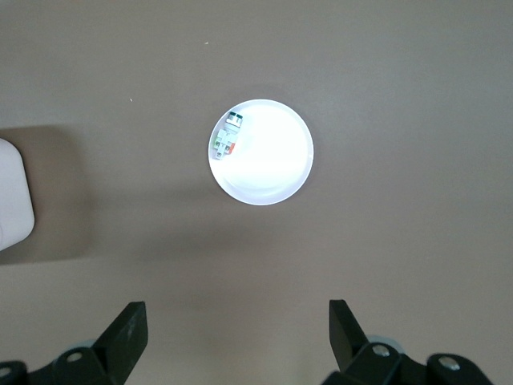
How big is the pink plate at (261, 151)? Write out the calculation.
Real size ≈ 18.4 cm
Edge pixels: (260, 99), (260, 204)
Size in the image = 204 − 99 = 105 px
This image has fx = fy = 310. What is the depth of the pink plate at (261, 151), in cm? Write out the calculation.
Distance from the camera = focal length × real size / size in the image = 310 × 18.4 / 105 = 54.3 cm
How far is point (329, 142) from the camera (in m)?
0.554
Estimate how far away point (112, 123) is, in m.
0.561
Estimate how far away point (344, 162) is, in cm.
55.9
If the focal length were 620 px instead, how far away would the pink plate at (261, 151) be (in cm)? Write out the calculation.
Distance from the camera = focal length × real size / size in the image = 620 × 18.4 / 105 = 108.6 cm
